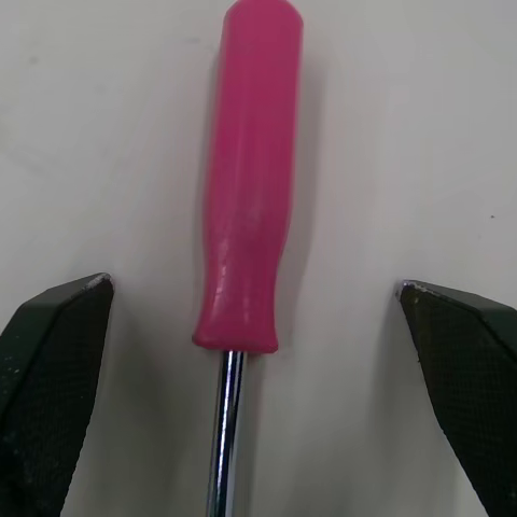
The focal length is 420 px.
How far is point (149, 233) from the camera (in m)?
0.101
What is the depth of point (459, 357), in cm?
7.6
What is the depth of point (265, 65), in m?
0.094
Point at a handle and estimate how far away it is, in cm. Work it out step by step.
Pixel: (253, 183)
Endpoints: (208, 170), (293, 179)
Size in pixels = √((293 − 208)² + (179 − 170)²) = 85 px
Real size ≈ 1.9 cm
Distance = focal length × real size / size in pixels = 420 × 1.9 / 85 = 9.4 cm
